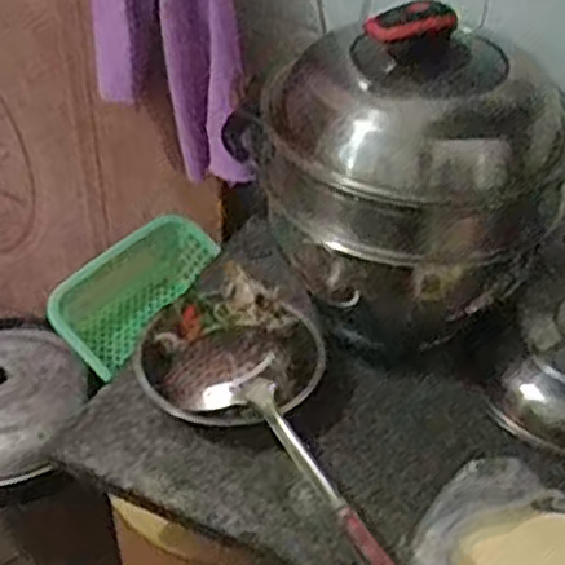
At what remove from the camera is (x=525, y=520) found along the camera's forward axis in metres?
0.866

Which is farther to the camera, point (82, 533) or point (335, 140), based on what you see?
point (82, 533)

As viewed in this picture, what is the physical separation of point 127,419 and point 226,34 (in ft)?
1.434

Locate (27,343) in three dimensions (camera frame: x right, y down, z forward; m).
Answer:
(-0.393, 0.095, 1.412)

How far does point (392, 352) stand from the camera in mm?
969

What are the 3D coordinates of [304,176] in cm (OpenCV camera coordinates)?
(2.2, -10.2, 88.0)

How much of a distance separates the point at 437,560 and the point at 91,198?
0.780 metres

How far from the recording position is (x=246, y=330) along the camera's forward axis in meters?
0.968

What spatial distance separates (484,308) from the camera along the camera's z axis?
38.12 inches

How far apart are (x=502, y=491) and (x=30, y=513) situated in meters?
0.918

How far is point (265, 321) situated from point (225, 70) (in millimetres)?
293

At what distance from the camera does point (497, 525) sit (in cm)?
85.5

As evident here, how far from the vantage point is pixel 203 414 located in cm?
92.0

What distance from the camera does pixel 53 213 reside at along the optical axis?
1.380 m

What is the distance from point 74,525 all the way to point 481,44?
1048 mm

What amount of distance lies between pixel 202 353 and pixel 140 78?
13.65 inches

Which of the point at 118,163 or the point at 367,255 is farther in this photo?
the point at 118,163

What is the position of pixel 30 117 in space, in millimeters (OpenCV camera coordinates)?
(-345, -226, 1266)

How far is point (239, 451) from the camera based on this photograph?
917 mm

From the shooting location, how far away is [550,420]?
98.2 centimetres

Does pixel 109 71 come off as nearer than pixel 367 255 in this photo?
No

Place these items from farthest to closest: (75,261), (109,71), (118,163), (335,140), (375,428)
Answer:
(75,261)
(118,163)
(109,71)
(375,428)
(335,140)

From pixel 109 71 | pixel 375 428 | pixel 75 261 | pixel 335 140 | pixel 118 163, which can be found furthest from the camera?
pixel 75 261
